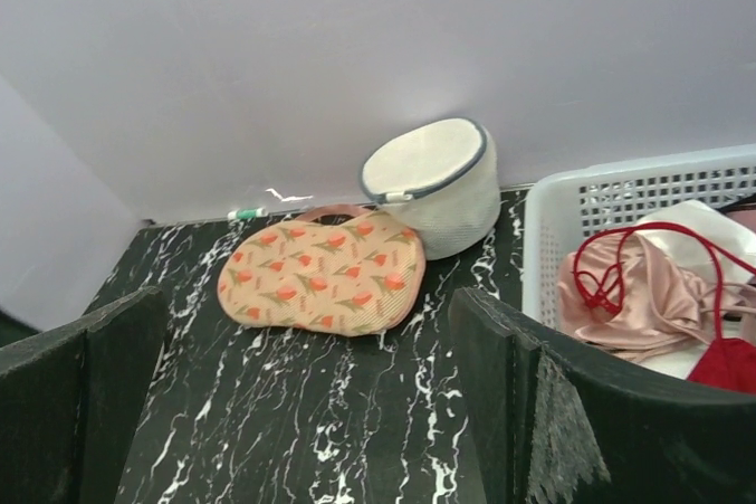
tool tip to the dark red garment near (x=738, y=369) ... 0.359 m
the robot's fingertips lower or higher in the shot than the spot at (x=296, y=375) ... higher
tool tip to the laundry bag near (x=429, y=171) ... 0.447 m
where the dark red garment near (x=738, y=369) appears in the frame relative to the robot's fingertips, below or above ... below
